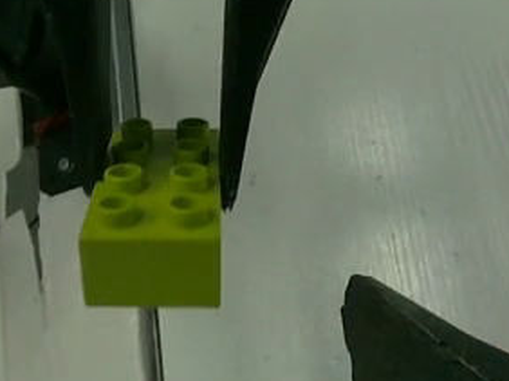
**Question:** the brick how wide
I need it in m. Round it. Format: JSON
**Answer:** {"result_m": 0.03}

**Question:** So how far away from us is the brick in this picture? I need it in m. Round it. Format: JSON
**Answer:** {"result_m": 0.16}

